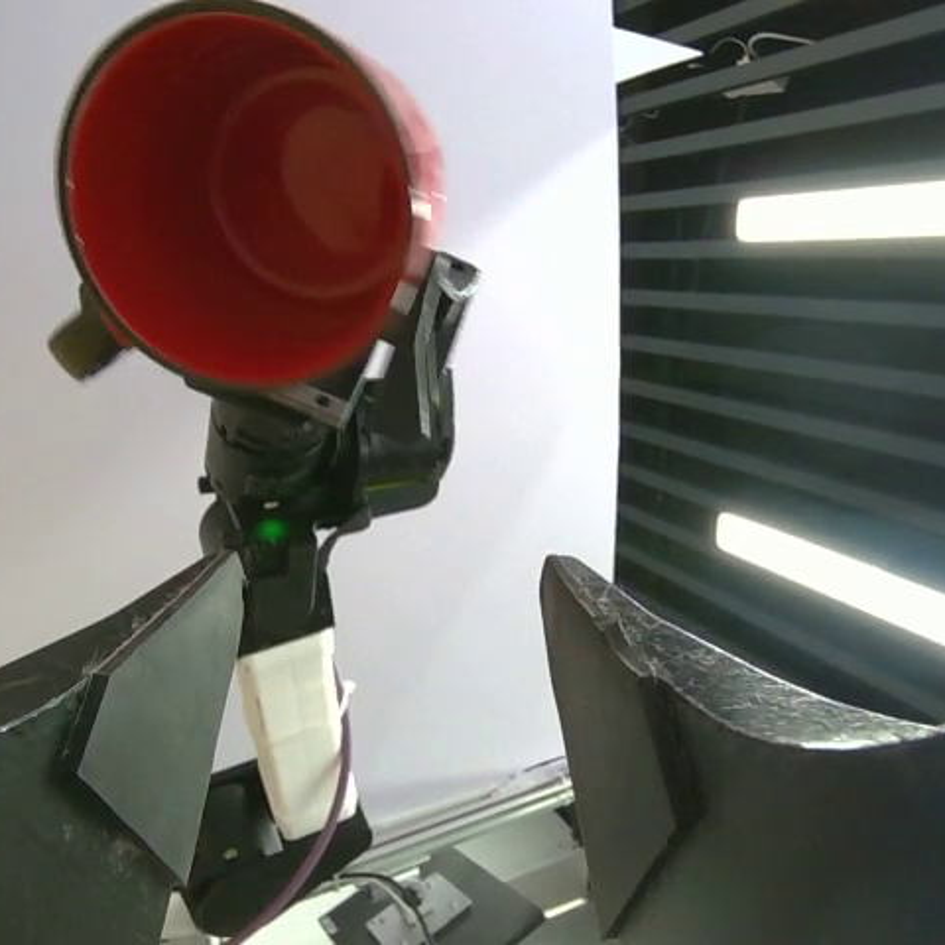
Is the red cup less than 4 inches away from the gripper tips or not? no
